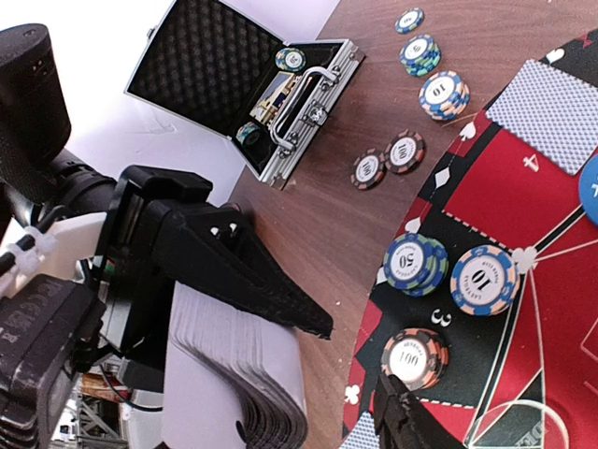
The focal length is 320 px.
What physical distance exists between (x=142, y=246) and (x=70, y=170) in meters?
0.080

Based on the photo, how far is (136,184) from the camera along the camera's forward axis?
0.107 meters

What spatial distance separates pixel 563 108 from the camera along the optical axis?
5.82 inches

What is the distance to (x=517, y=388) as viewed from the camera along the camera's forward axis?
0.418 ft

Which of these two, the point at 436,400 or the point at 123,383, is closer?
the point at 123,383

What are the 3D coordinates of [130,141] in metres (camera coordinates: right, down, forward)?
(-0.302, -0.140, 0.486)

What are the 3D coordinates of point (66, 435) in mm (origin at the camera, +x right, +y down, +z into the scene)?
(-2361, 2122, 2037)

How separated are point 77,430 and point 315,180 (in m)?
3.644

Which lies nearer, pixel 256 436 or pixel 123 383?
pixel 256 436

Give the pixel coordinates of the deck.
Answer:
(234, 375)

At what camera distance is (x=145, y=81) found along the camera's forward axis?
0.426 meters

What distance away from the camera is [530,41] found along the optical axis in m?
0.178

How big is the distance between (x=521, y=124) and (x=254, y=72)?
1.487 ft

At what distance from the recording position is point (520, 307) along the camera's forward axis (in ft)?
0.471

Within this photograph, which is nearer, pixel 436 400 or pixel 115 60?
pixel 436 400

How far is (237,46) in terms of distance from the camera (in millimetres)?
469

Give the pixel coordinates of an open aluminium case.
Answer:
(281,104)

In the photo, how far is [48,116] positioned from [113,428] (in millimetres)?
3788

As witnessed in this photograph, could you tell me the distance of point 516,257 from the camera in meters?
0.155
